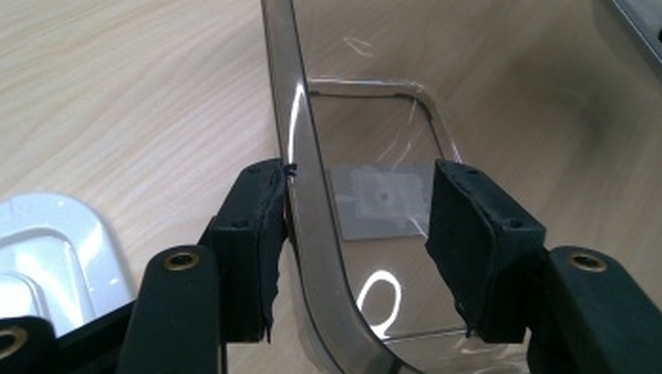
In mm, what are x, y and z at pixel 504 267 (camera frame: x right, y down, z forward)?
(32, 15, 76)

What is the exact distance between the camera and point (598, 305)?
0.059 m

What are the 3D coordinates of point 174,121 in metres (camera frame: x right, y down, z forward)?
(-0.098, -0.041, 0.254)

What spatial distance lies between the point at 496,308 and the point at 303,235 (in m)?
0.041

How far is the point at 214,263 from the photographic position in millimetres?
68

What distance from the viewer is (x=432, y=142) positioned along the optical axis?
285 millimetres

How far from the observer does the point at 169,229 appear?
0.219 meters

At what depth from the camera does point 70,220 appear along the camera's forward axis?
199mm

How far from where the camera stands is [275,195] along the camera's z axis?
0.284 feet

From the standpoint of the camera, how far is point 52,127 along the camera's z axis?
23.4cm

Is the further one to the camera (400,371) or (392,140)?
(392,140)

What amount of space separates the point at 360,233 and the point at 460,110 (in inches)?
5.20

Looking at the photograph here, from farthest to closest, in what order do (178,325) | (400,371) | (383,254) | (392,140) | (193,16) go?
(193,16), (392,140), (383,254), (400,371), (178,325)

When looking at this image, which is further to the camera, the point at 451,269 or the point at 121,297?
the point at 121,297

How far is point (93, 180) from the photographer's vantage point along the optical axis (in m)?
0.224

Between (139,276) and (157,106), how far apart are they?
11.1 centimetres

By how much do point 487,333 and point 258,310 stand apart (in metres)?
0.044

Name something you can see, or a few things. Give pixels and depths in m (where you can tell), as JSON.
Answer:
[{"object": "clear box", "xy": [513, 89]}, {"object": "pale sticker", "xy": [375, 203], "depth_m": 0.254}]
